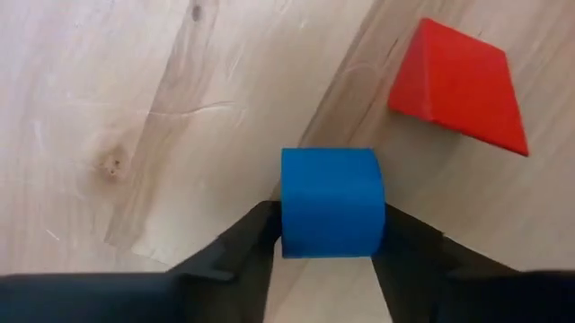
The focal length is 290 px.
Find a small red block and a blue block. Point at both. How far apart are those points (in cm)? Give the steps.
Small red block: pixel (452, 90), depth: about 7.2 cm
Blue block: pixel (332, 180), depth: about 7.8 cm
Difference in the image plane: about 3.7 cm
Depth difference = 7.8 - 7.2 = 0.6 cm
Distance = sqrt(difference in the image plane^2 + depth difference^2) = sqrt(3.7^2 + 0.6^2) = 3.7 cm
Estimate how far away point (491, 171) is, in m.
0.090
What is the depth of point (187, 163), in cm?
8.6
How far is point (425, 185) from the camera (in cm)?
9.2
